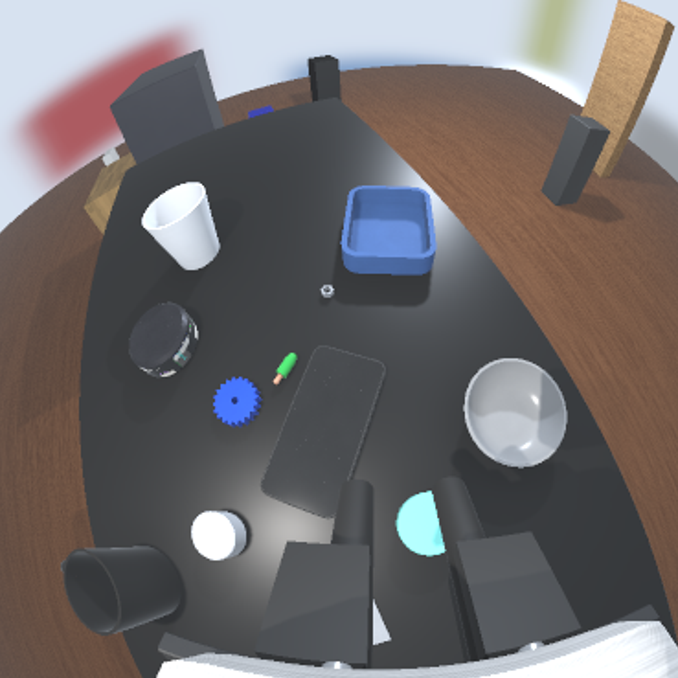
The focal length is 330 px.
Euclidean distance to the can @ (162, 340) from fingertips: 31.0 centimetres
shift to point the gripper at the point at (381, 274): left 0.6 centimetres, then up 8.3 centimetres
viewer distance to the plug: 31.4 centimetres
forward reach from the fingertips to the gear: 17.6 centimetres
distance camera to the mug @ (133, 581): 16.4 centimetres
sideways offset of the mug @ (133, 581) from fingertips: left 20.8 centimetres
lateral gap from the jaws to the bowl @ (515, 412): right 12.7 centimetres
